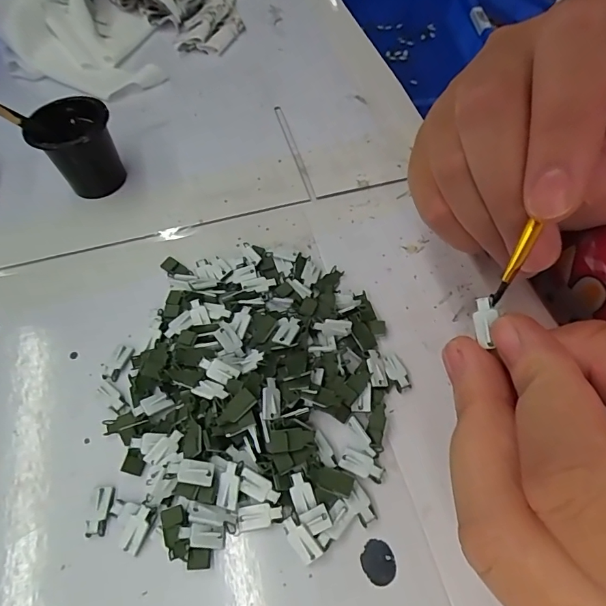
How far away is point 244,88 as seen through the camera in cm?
27.6

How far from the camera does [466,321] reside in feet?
0.577

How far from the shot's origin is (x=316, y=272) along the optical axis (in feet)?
0.618

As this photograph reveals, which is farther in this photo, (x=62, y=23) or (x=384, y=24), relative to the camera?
(x=384, y=24)

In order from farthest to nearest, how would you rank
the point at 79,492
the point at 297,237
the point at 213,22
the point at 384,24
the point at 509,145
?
1. the point at 384,24
2. the point at 213,22
3. the point at 297,237
4. the point at 79,492
5. the point at 509,145

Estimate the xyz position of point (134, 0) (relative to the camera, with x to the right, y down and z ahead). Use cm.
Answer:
(-12.2, -21.9, 31.8)

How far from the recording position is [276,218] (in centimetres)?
21.2

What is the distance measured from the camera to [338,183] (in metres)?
0.221

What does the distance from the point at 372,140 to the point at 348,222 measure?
59 mm

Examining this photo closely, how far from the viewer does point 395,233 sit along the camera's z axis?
7.99 inches

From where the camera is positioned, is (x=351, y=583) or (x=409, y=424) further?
(x=409, y=424)

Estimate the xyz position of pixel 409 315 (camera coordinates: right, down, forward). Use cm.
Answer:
(4.3, 0.5, 17.8)

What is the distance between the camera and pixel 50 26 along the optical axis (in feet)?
0.973

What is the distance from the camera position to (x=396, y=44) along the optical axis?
83.2 centimetres

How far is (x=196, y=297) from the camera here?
18.0 centimetres

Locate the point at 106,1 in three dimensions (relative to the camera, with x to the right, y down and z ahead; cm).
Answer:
(-15.2, -23.3, 34.0)

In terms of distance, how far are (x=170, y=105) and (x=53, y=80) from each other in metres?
0.087

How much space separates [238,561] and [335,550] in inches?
1.16

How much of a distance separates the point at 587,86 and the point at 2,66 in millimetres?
346

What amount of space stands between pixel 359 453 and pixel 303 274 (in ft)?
0.251

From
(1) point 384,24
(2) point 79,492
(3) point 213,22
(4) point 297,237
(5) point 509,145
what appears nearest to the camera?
(5) point 509,145

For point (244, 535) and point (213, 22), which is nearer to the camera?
point (244, 535)
